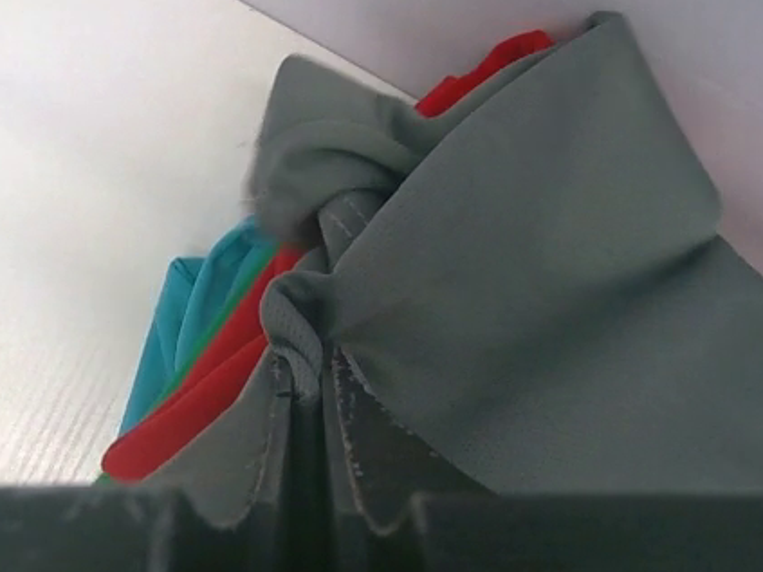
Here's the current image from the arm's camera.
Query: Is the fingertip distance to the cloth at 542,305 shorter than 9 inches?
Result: Yes
